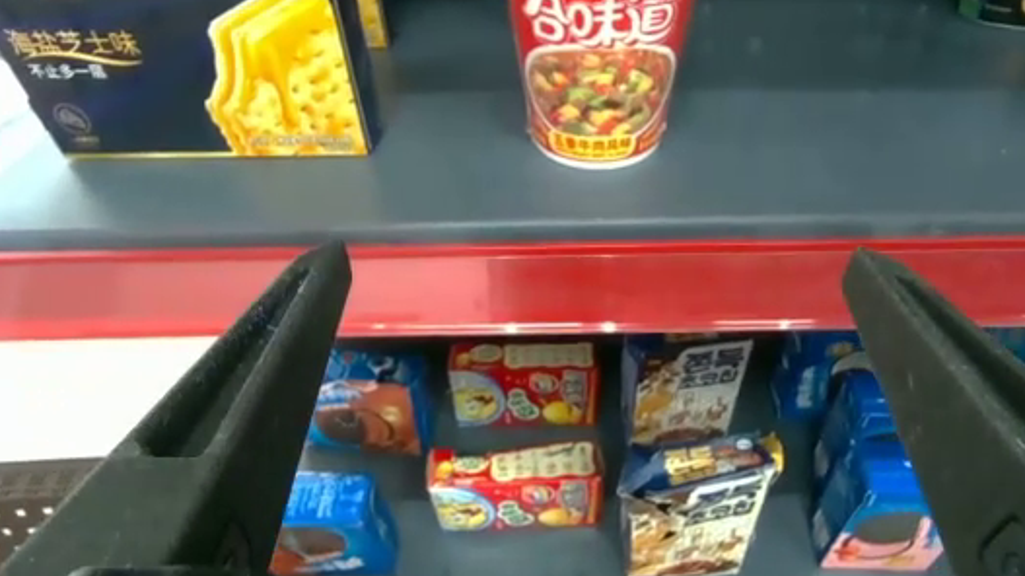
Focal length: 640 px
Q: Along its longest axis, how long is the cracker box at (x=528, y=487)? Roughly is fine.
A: approximately 6 inches
